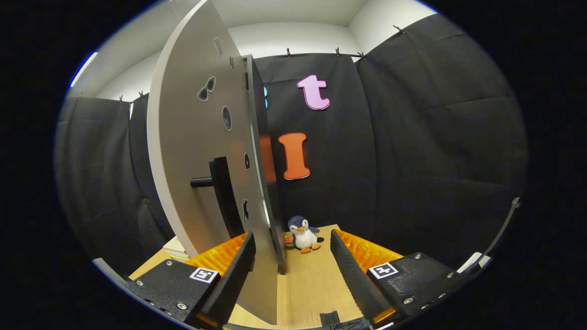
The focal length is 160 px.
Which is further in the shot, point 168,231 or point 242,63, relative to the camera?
point 168,231

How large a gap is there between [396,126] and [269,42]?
3.874 ft

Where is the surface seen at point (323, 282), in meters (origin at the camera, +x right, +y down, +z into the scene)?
(0.119, 0.518, 0.467)

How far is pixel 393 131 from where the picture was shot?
839mm

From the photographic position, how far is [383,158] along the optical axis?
932 millimetres

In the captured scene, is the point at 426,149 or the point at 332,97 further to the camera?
the point at 332,97

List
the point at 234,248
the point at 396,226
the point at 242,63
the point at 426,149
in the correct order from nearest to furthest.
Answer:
the point at 234,248 → the point at 242,63 → the point at 426,149 → the point at 396,226

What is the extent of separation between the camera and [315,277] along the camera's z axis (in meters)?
0.504

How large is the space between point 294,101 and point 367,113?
0.481 m

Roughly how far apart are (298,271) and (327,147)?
0.784 metres

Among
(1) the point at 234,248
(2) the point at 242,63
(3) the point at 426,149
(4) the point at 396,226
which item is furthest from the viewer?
(4) the point at 396,226

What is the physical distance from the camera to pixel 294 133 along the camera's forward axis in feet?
3.148

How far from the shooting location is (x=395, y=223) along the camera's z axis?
0.863 metres

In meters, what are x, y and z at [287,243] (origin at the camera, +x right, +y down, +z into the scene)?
(-0.030, 0.464, 0.752)

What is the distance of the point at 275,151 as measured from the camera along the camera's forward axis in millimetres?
969

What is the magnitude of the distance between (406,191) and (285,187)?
0.748 metres

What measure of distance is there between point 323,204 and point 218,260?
973 millimetres

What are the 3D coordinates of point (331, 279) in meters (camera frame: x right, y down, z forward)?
(0.152, 0.511, 0.476)

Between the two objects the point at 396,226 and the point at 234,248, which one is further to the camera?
the point at 396,226

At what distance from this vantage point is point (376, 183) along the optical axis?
0.985 metres

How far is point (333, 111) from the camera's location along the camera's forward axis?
0.951 meters

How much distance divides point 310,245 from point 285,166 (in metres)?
0.533

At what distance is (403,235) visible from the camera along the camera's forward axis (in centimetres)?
79.8
